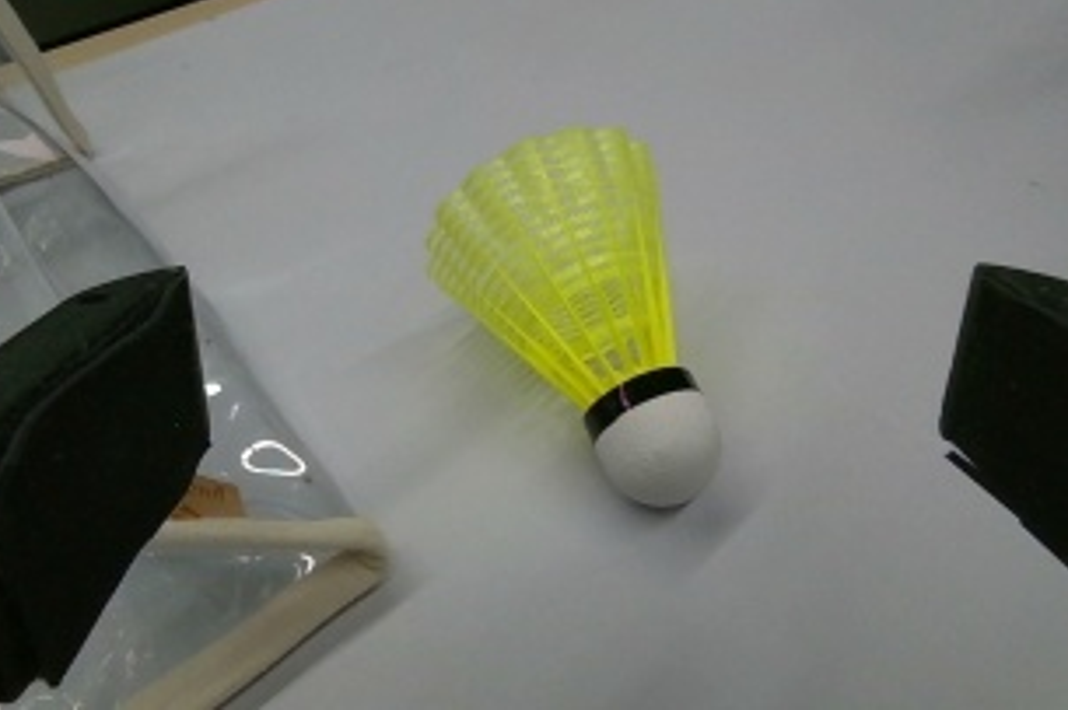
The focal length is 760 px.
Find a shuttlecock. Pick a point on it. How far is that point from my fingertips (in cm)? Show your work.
Where the fingertips would meet: at (586, 341), depth ≈ 11.4 cm
Shuttlecock: at (544, 239), depth ≈ 17.2 cm
Forward = object depth - fingertip depth = 17.2 - 11.4 = 5.8 cm
Right of the fingertips ≈ -0.5 cm
Down from the fingertips ≈ -1.9 cm
Distance = √(forward² + right² + down²) = √(5.8² + (-0.5)² + (-1.9)²) = 6.1 cm
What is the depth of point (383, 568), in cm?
15.8
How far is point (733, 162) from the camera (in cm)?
27.0
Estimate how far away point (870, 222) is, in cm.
23.9
